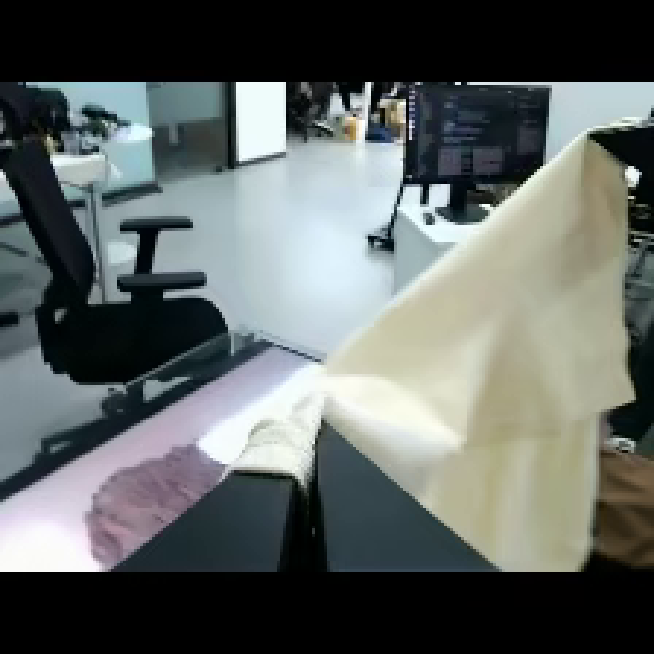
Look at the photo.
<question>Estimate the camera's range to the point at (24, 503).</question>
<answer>about 105.8 cm</answer>
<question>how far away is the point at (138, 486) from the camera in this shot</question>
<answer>about 109.7 cm</answer>
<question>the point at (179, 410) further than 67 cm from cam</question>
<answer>yes</answer>
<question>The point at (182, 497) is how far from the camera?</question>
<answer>about 107.8 cm</answer>
